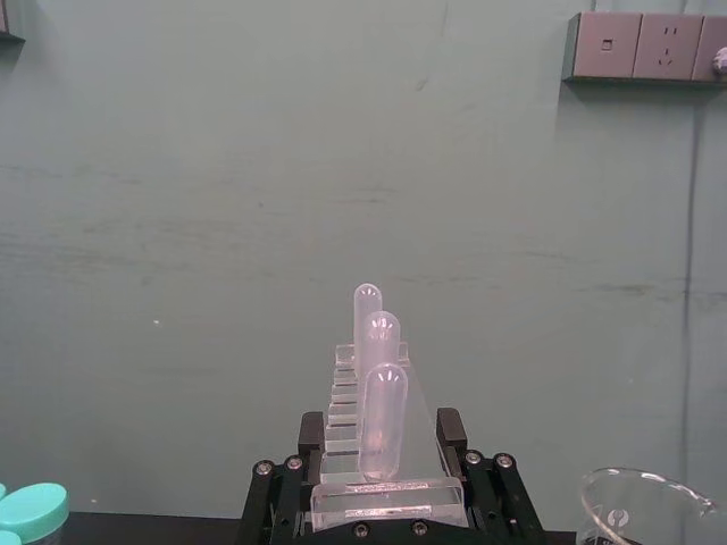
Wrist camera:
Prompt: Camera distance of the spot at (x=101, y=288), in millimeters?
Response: The camera is 737 millimeters from the spot at (x=101, y=288).

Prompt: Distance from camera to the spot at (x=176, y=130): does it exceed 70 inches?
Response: No.

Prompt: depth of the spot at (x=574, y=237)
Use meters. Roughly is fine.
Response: The camera is 0.71 meters from the spot at (x=574, y=237).

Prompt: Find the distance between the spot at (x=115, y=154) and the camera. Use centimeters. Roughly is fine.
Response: I'd say 69 centimeters.

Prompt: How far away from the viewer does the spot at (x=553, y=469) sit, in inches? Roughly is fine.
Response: That's 32 inches.

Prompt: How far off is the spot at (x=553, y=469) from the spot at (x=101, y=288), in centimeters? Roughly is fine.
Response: ~86 centimeters

